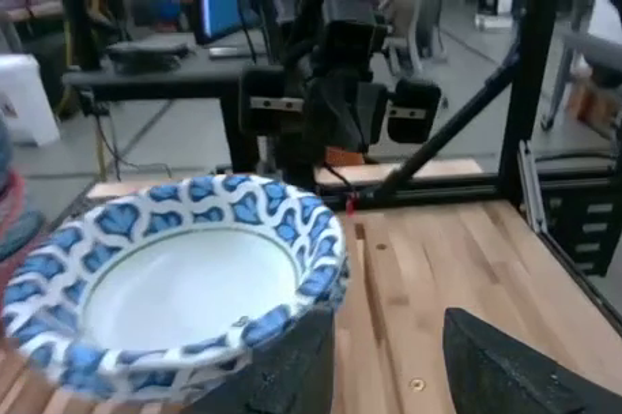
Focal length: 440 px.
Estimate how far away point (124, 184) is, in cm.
85.0
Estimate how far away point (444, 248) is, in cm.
67.0
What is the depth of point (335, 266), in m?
0.244
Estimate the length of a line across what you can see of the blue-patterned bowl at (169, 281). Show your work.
True span ≈ 17.7 cm
Edges: (41, 370), (311, 193)
Span in pixels = √((311 − 41)² + (370 − 193)²) = 323 px
